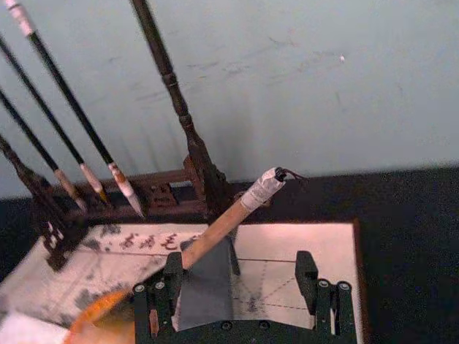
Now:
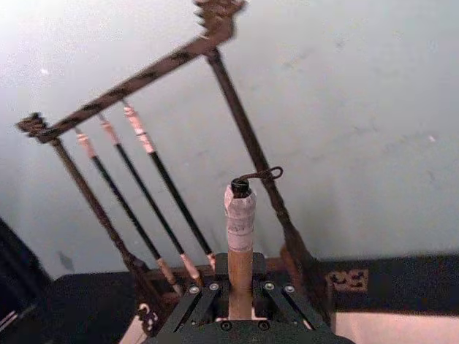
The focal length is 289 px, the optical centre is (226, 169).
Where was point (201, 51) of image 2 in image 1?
out of view
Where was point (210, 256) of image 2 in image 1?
[111, 166]
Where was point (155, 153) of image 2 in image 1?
[35, 34]
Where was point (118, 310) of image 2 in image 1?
[24, 232]
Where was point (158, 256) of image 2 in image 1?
[56, 168]
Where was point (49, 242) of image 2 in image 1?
out of view
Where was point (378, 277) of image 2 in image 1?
[282, 195]
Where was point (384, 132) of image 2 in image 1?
[301, 47]
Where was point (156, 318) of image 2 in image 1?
[60, 236]
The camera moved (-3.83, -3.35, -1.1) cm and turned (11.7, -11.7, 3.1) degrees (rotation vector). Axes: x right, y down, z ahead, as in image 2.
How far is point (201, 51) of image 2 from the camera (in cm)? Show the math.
Match in image 1: out of view, so can't triangulate
Depth ≈ 23.8 cm
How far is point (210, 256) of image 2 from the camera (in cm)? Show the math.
Match in image 1: (111, 166)
Lens distortion: small
Without the rotation = (111, 166) rotated by (-11.7, 11.7, -3.1) degrees = (175, 229)
Parallax in x = 175 − 210 = -35 px
Pixels from centre = 175 − 226 = -51 px
Depth = (focal length × move right − pixels from centre × move ahead) / parallax = (289 × (-3.83) − (-51) × (-1.1)) / (-35) = (-1106.87 − 56.1) / (-35) = -1162.97 / (-35) = 33.2 cm
